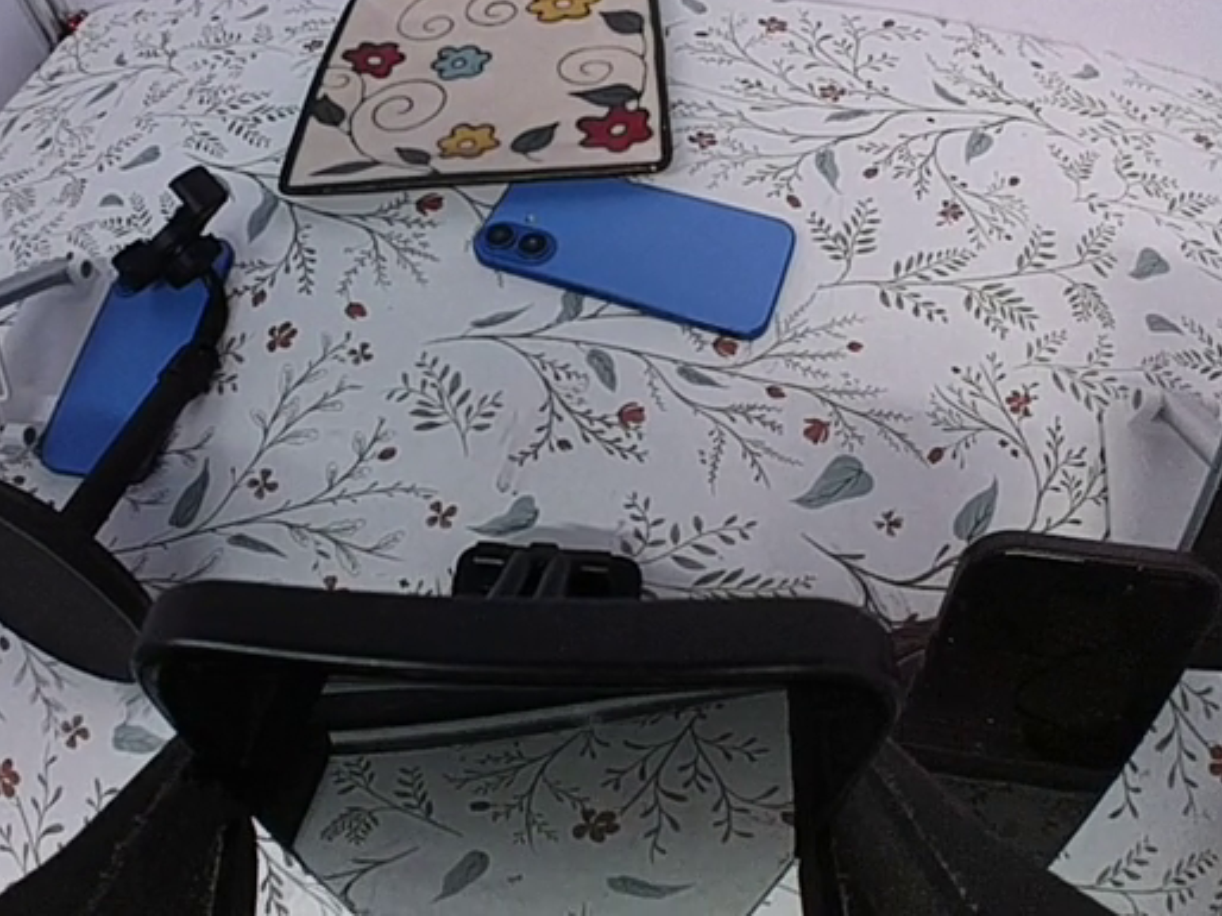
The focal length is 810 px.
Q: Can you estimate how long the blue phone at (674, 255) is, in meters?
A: 0.144 m end to end.
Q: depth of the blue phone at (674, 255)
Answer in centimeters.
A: The camera is 37.0 cm from the blue phone at (674, 255).
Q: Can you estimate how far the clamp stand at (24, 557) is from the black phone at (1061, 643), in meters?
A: About 0.306 m apart.
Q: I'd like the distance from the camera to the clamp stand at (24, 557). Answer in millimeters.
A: The clamp stand at (24, 557) sits about 235 mm away.
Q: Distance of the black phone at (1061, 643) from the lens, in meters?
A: Depth: 0.150 m.
